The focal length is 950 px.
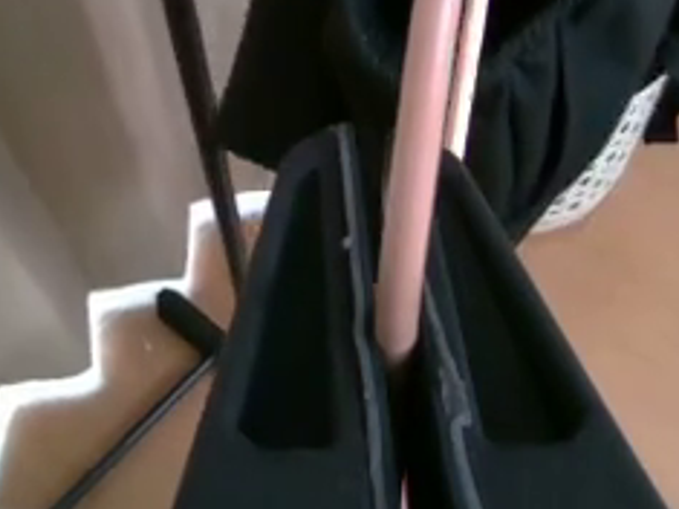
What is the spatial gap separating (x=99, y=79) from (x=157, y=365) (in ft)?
1.576

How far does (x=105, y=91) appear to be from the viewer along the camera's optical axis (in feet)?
3.165

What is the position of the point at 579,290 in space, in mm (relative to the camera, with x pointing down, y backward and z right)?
(50, -1340, 335)

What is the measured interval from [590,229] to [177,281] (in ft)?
1.986

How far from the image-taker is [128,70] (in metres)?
1.000

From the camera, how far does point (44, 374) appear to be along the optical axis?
1226 mm

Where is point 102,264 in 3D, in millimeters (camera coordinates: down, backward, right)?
(13, -1243, -315)

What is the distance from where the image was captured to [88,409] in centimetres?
126.7

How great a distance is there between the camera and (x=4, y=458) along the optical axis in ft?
4.045

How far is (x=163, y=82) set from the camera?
44.30 inches

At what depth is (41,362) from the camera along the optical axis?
121.5 cm

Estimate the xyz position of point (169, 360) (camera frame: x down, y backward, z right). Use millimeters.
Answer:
(145, -1298, -236)

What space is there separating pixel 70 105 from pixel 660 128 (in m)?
0.767

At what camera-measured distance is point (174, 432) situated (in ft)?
4.072

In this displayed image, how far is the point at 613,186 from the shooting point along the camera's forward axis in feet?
4.709
